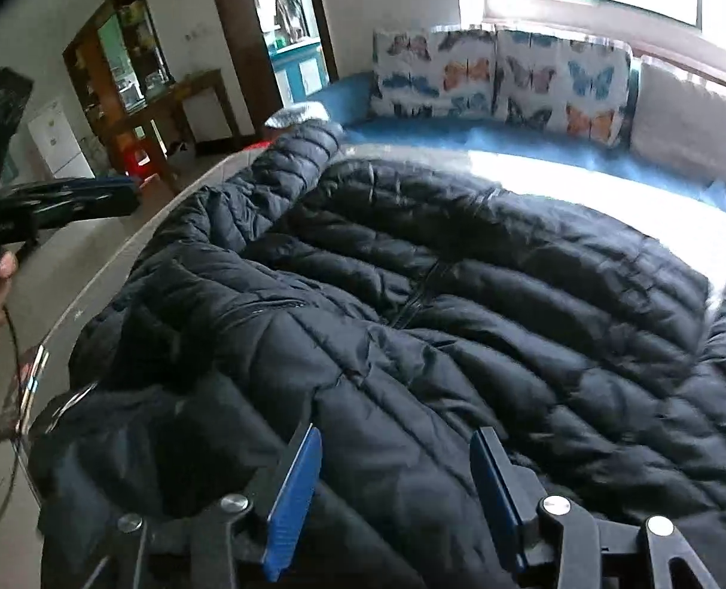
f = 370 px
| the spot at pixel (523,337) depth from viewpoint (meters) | 0.208 |
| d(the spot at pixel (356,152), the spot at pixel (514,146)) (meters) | 0.886 |
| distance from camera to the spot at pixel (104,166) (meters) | 3.403 |
